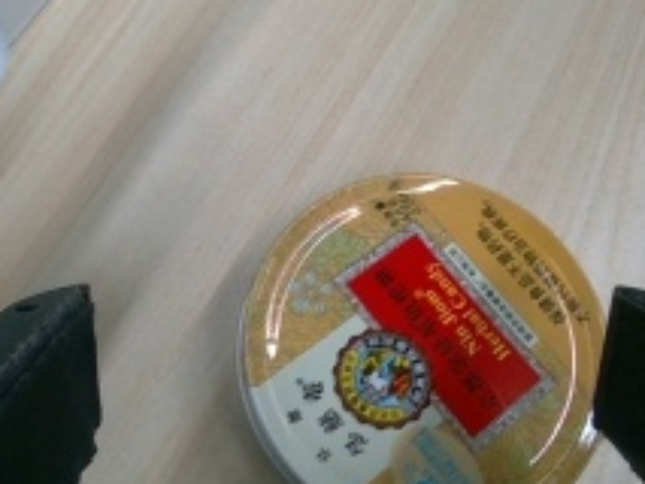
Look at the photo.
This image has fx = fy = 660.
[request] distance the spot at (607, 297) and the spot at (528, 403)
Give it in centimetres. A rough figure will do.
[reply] Approx. 5 centimetres
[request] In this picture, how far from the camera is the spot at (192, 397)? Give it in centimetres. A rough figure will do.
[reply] Approx. 14 centimetres
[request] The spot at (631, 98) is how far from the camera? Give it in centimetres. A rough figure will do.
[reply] Approx. 18 centimetres
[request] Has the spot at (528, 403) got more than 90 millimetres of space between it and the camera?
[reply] Yes
